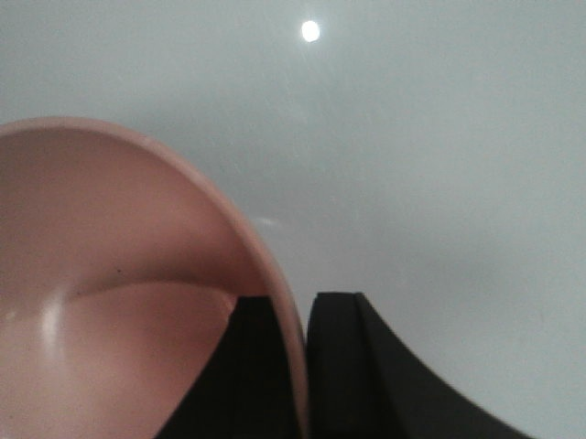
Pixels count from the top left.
(1) Depth to the point at (x=122, y=235), please. In m, please.
Solution: 0.149
(2) Depth to the point at (x=347, y=212), please. In m, please.
Solution: 0.189
(3) Depth to the point at (x=294, y=156), please. In m, please.
Solution: 0.196
(4) Depth to the point at (x=504, y=195), please. In m, please.
Solution: 0.182
(5) Depth to the point at (x=146, y=124), please. In m, please.
Solution: 0.212
(6) Depth to the point at (x=147, y=397), please. In m, please.
Solution: 0.151
